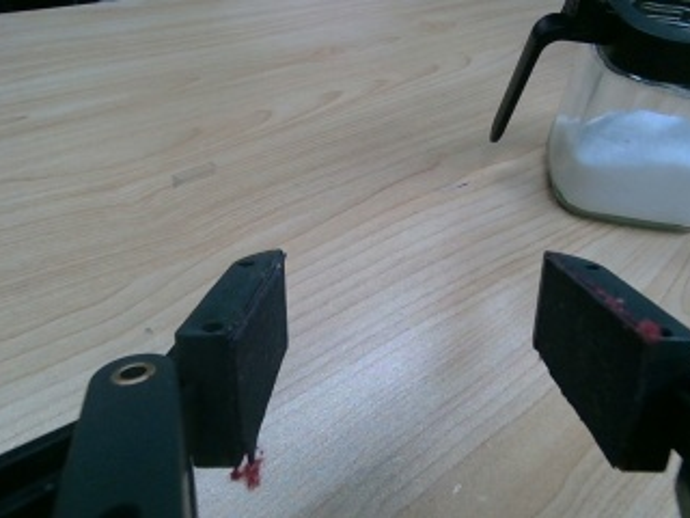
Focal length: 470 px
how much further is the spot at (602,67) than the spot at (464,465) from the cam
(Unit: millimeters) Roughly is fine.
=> 48 mm.
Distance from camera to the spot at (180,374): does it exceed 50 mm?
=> Yes.
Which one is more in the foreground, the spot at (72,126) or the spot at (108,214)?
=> The spot at (108,214).
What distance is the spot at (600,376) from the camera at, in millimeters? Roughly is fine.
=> 77 mm.
